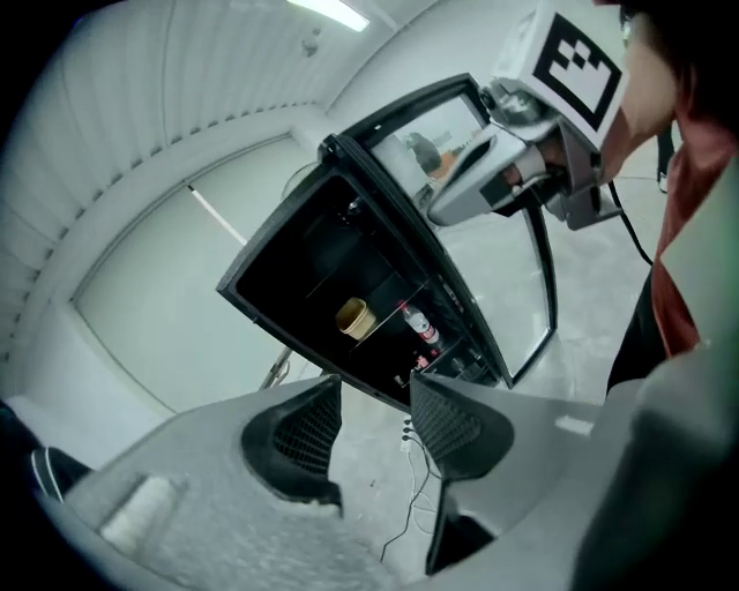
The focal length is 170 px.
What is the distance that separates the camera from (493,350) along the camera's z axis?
458mm

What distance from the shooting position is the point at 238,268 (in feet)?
0.970

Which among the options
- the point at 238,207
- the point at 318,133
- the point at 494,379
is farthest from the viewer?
the point at 318,133

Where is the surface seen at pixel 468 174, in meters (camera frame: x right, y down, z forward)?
(0.079, -0.096, 0.117)

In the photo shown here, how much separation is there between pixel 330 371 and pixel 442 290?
0.350 m

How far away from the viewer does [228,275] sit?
295 mm

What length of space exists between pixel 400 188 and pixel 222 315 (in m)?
1.847

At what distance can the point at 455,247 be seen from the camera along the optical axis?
1.199 feet

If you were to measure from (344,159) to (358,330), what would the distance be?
0.435 meters

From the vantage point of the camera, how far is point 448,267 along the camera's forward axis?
0.325m

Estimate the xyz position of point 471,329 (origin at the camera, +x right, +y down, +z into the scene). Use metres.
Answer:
(0.298, 0.114, 0.474)

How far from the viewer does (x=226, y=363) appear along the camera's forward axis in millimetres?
1281

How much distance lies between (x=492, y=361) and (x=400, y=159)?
2.295 ft

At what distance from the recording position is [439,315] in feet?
2.088

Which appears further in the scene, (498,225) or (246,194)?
(246,194)

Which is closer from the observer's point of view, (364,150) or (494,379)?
(364,150)

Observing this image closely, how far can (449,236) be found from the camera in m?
0.354

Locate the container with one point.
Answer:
[355,319]
